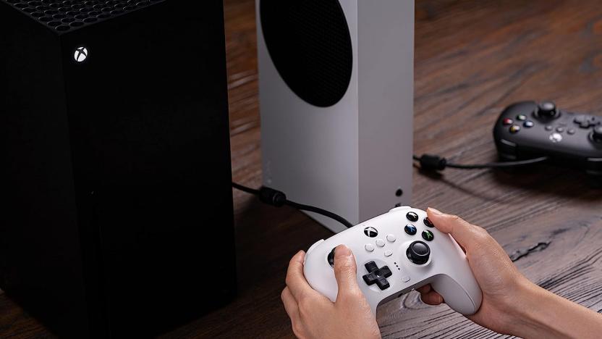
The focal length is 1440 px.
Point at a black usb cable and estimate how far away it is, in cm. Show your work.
Pixel: (283, 200)
Edges: (232, 184), (352, 224)
Span in pixels = sqrt((352 - 232)^2 + (224 - 184)^2) = 126 px
True span: about 12.2 cm
Distance from the camera = focal length * true span / span in pixels = 1440 * 12.2 / 126 = 139.4 cm
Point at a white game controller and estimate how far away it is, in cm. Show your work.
Pixel: (398, 261)
Edges: (308, 250), (472, 271)
Span in pixels = sqrt((472 - 308)^2 + (271 - 250)^2) = 165 px
True span: about 13.4 cm
Distance from the camera = focal length * true span / span in pixels = 1440 * 13.4 / 165 = 116.9 cm
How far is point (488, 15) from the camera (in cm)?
179.3
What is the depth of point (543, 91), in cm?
161.3
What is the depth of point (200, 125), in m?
1.185
